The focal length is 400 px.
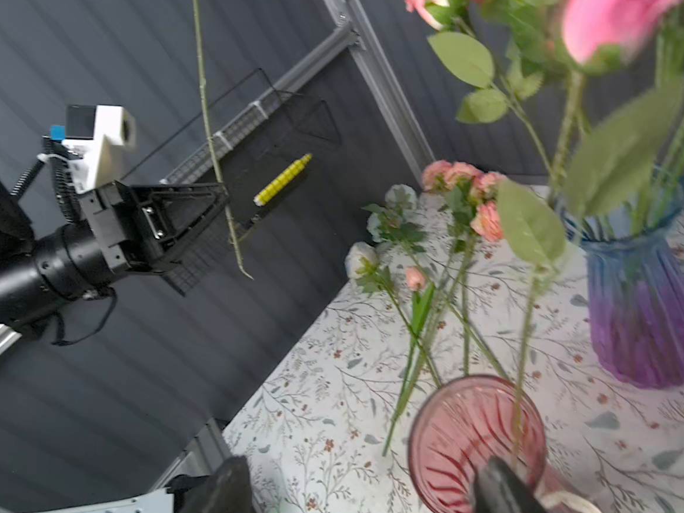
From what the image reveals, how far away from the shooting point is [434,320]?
655 millimetres

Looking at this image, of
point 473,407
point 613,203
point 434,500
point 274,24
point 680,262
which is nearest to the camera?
point 613,203

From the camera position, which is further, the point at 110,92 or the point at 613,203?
the point at 110,92

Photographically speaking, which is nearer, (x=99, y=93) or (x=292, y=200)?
(x=99, y=93)

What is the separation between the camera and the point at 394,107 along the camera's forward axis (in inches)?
36.19

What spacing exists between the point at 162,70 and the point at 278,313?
0.480 metres

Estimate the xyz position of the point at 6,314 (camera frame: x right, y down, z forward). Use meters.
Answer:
(-0.266, 0.043, 0.332)

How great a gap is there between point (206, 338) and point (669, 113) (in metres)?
0.784

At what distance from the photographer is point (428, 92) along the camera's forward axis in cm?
83.9

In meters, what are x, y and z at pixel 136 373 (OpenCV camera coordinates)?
(-0.371, 0.198, 0.744)

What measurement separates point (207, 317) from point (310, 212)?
0.289 metres

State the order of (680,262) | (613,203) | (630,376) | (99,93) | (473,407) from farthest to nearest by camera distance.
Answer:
(99,93), (680,262), (630,376), (473,407), (613,203)

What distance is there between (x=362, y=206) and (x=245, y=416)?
1.609 ft

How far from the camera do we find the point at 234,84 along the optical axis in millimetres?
741

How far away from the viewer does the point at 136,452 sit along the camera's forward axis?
0.770m

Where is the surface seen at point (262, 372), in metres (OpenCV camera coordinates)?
(-0.172, 0.237, 0.877)

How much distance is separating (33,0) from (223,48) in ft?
0.863

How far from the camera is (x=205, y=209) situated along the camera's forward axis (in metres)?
0.362

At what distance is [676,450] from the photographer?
1.207 ft

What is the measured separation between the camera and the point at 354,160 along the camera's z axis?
2.971ft

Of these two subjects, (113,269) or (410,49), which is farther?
(410,49)

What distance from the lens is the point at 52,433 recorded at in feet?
2.270

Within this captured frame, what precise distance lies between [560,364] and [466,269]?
0.780 ft
